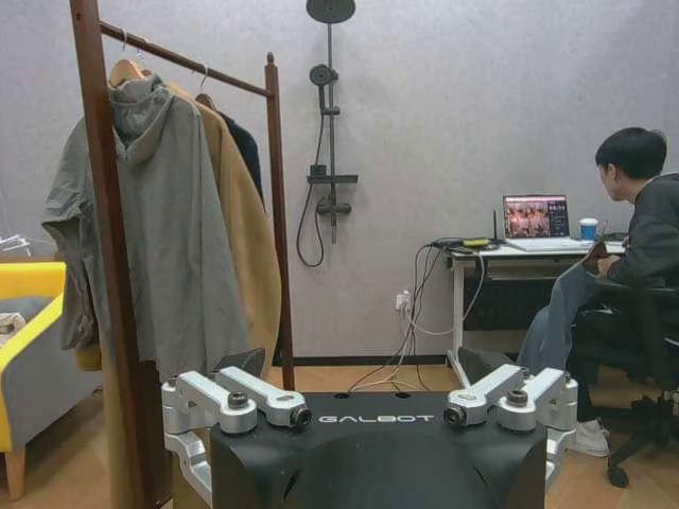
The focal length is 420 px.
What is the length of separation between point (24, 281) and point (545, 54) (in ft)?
9.40

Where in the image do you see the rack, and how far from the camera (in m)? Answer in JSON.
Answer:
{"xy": [107, 266], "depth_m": 0.922}

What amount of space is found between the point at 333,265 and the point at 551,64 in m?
1.62

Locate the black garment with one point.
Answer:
(246, 148)

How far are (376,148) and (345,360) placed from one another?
1256 millimetres

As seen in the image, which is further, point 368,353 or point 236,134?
point 368,353

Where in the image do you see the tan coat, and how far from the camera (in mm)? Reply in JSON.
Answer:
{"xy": [249, 234], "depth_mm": 994}

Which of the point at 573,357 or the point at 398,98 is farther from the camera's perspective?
the point at 398,98

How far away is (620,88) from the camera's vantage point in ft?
7.36

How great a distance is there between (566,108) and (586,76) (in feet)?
0.63

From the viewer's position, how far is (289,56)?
226.5cm

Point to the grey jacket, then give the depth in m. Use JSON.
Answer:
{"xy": [171, 234], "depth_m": 0.917}

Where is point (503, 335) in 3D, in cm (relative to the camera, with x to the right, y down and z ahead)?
(95.3, 45.0, 245.6)

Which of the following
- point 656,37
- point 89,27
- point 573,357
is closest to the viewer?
point 89,27

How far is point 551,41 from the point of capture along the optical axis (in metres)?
2.22

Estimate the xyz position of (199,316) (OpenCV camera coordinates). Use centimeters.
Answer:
(-31.8, 12.8, 93.1)

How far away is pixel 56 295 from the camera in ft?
6.37

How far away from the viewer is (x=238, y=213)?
0.96 meters

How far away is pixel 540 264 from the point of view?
194.7 cm

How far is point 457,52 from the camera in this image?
2.24m

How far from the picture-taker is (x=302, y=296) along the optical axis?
2475mm
